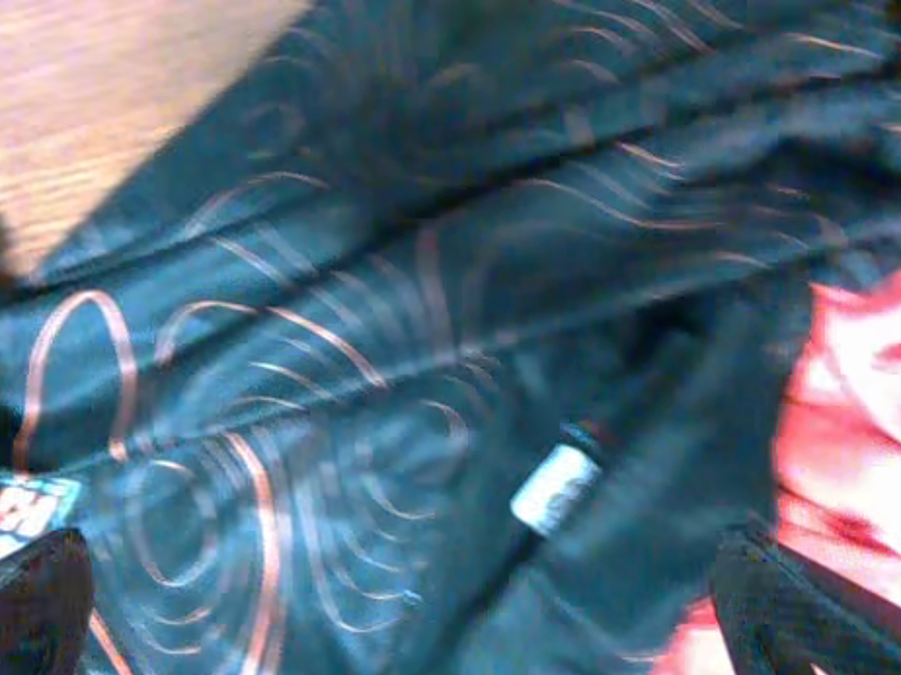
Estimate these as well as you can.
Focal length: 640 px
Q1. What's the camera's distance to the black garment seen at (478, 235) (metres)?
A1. about 0.270 m

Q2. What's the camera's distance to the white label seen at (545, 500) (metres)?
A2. about 0.261 m

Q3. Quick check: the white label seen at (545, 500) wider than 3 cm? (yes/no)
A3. no

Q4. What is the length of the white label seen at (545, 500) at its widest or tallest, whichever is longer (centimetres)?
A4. about 3.8 cm

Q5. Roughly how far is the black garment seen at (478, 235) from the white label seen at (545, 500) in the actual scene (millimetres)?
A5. about 114 mm

